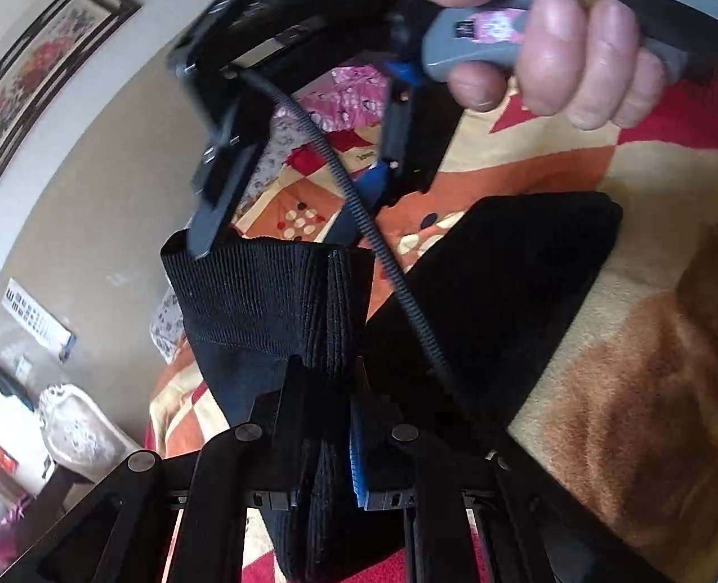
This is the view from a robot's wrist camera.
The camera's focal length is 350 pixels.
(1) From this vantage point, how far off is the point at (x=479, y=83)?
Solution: 8.9 cm
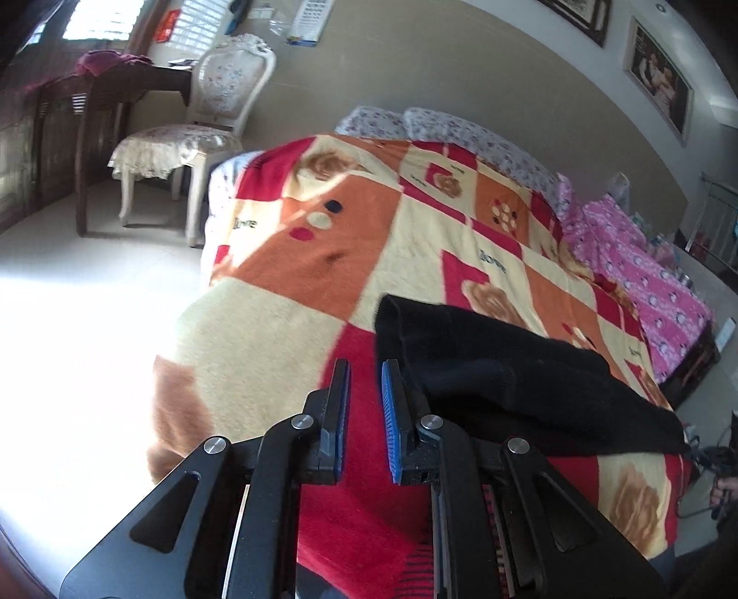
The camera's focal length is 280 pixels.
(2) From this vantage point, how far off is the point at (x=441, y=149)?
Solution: 94.7 cm
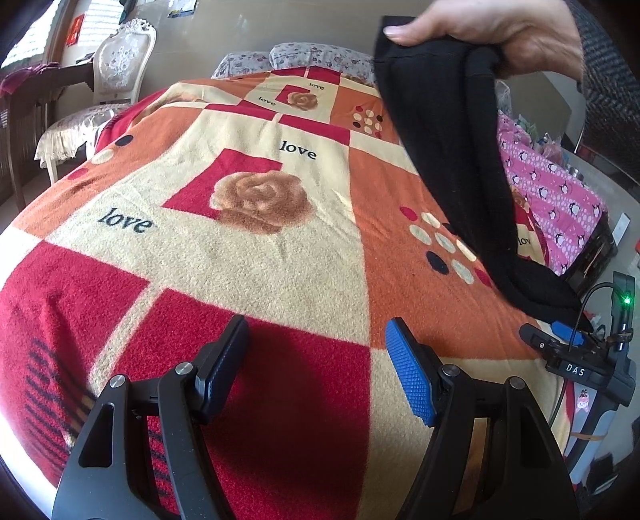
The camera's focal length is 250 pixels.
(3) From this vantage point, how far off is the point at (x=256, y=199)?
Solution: 22.7 cm
